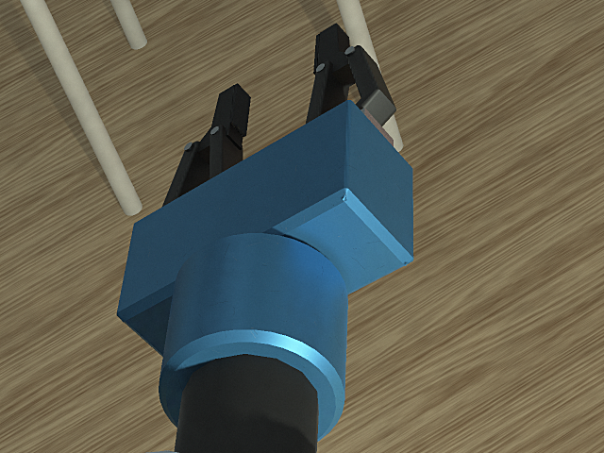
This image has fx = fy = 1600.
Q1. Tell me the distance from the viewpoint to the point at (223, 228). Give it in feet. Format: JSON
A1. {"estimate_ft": 2.0}

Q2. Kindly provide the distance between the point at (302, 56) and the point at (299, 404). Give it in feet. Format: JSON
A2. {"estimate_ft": 6.2}

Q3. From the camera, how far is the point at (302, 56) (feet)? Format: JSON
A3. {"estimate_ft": 7.9}

